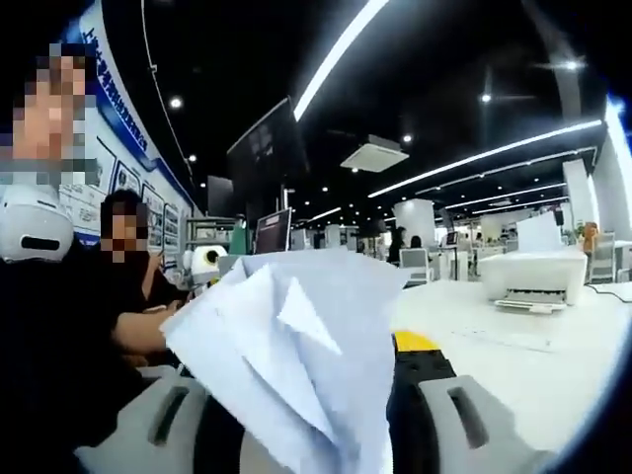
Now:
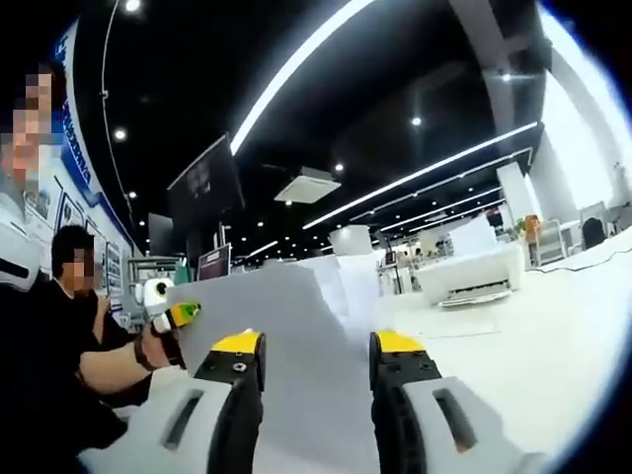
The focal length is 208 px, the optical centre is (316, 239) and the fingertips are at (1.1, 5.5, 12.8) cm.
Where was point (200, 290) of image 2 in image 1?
[248, 264]
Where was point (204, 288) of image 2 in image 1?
[252, 263]
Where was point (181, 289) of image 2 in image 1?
[231, 260]
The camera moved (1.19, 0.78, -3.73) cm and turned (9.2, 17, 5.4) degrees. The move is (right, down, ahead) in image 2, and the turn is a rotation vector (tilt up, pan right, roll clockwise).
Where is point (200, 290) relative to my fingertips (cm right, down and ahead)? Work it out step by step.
Match in image 1: (248, 264)
Lens distortion: too large to triangulate
Estimated depth ≈ 21.2 cm
Right of the camera ≈ -13.6 cm
Down from the camera ≈ 6.0 cm
Offset = (right, down, depth) − fingertips = (-13.6, 6.0, 21.2) − (1.1, 5.5, 12.8) = (-14.7, 0.5, 8.4) cm
If I closed now, would that point be between the fingertips? no
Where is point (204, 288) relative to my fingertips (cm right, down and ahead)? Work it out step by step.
Match in image 1: (252, 263)
Lens distortion: too large to triangulate
Estimated depth ≈ 20.8 cm
Right of the camera ≈ -12.7 cm
Down from the camera ≈ 5.6 cm
Offset = (right, down, depth) − fingertips = (-12.7, 5.6, 20.8) − (1.1, 5.5, 12.8) = (-13.8, 0.1, 8.0) cm
If I closed now, would that point be between the fingertips? no
